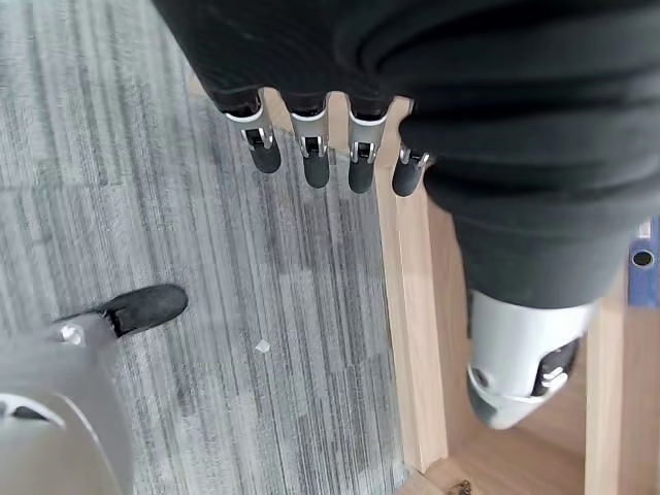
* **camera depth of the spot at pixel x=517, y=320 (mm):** 65
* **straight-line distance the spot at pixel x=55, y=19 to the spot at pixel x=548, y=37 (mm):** 643
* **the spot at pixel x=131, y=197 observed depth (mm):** 496
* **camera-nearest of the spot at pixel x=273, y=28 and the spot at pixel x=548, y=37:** spot at pixel x=548, y=37
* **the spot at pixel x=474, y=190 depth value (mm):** 58
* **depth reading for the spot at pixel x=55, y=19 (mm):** 428
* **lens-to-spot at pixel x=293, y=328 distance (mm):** 668
